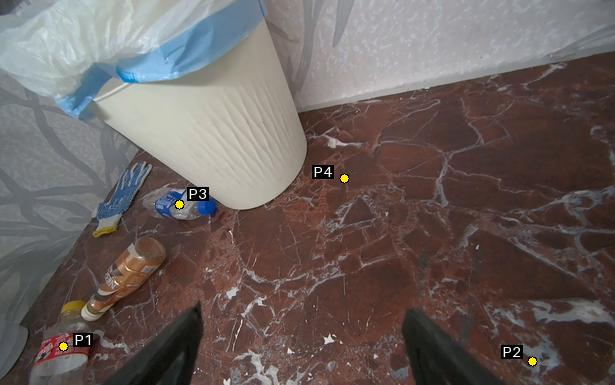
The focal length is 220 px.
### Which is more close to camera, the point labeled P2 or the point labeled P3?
point labeled P2

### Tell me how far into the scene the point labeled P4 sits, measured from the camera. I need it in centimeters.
35.6

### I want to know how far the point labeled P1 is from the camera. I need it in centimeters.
33.2

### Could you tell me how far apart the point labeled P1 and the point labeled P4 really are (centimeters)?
50.2

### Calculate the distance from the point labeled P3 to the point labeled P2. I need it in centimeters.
51.1

